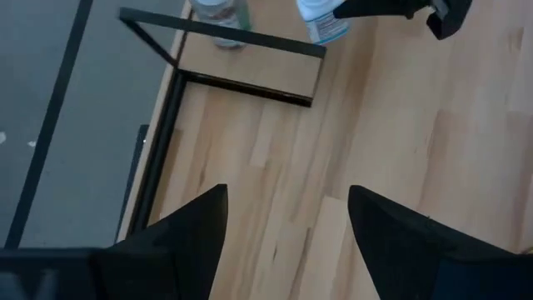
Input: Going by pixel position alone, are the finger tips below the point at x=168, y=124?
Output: yes
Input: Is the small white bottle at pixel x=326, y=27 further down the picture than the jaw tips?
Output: no
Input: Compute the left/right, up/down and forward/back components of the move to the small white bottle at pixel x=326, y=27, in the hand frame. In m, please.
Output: 0.055 m right, 0.084 m up, 0.235 m forward
